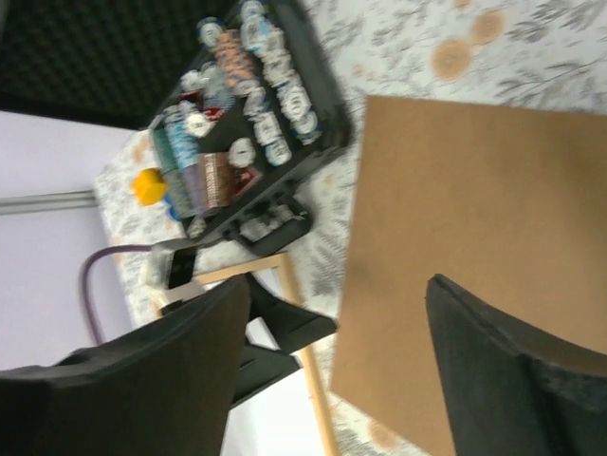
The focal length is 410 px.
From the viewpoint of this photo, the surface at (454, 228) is 395 millimeters away.
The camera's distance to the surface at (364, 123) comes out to 454 millimeters.
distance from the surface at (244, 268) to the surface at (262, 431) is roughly 266 millimeters
